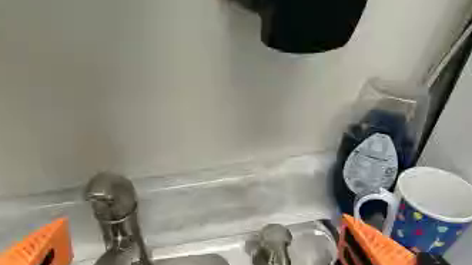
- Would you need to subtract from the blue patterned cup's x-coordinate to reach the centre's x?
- Yes
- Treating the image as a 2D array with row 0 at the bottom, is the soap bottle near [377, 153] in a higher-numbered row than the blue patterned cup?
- Yes
